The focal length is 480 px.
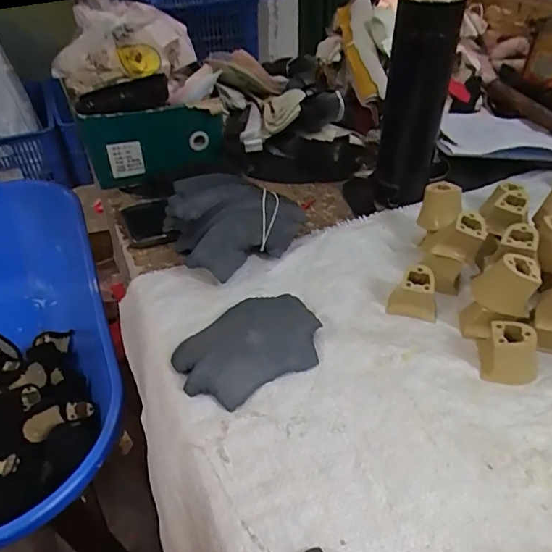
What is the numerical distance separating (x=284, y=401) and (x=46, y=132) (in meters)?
1.664

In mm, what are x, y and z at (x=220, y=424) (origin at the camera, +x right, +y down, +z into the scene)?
(-41, 109, 348)

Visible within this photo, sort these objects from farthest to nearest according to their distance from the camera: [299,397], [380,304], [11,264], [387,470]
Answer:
[11,264] → [380,304] → [299,397] → [387,470]

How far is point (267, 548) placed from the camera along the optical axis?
286mm

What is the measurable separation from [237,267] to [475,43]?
0.599m

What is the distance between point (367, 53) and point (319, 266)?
1.264ft

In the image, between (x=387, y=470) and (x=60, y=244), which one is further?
(x=60, y=244)

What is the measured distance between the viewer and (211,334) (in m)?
0.406

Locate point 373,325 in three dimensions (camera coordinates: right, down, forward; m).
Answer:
(0.089, 0.045, 0.433)

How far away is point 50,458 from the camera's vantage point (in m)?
0.497

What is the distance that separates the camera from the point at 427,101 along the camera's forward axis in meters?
0.540

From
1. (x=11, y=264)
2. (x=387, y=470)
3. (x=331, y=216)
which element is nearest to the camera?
(x=387, y=470)

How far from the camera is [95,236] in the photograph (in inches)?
45.67

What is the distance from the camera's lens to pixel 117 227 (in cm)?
55.3

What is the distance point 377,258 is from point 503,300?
0.139m

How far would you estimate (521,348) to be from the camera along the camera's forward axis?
1.219ft

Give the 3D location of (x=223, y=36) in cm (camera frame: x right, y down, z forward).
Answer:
(-29.2, -132.9, 265.5)

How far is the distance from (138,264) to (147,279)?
3.9cm

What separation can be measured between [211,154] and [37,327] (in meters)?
0.406

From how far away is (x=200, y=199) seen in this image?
486 mm

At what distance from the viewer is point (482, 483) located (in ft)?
1.039

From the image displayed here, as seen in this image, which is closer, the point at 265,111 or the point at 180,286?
the point at 180,286

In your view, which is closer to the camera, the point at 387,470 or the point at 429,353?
the point at 387,470
